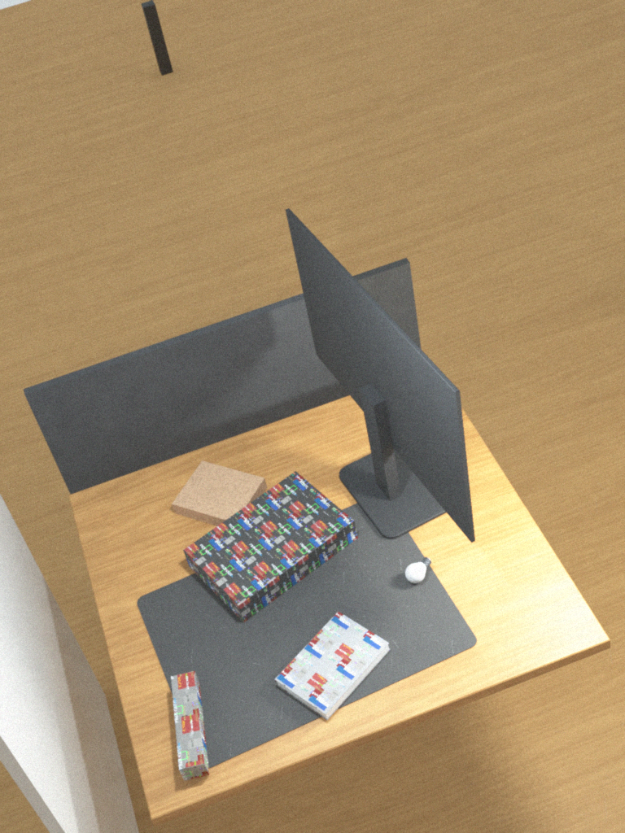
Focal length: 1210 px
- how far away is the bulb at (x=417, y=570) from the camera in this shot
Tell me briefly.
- The depth of the bulb at (x=417, y=570) is 7.4 ft.
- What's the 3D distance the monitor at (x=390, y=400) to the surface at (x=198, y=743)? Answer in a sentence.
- The segment joining the monitor at (x=390, y=400) and the surface at (x=198, y=743) has a length of 2.3 ft.
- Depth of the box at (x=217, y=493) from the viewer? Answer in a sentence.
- Seen from the camera, the box at (x=217, y=493) lies at a depth of 8.1 ft.
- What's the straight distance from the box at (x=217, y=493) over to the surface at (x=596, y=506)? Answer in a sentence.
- The distance of the box at (x=217, y=493) from the surface at (x=596, y=506) is about 4.0 ft.
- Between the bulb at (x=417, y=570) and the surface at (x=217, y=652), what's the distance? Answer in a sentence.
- The bulb at (x=417, y=570) and the surface at (x=217, y=652) sit about 1.3 ft from each other.
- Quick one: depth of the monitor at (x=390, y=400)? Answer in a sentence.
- Looking through the camera, the monitor at (x=390, y=400) is about 7.2 ft away.
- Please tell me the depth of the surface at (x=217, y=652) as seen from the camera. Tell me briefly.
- The scene depth at the surface at (x=217, y=652) is 7.3 ft.
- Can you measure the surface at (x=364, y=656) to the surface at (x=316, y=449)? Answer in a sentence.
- A string stretched from the surface at (x=364, y=656) to the surface at (x=316, y=449) would measure 1.8 ft.
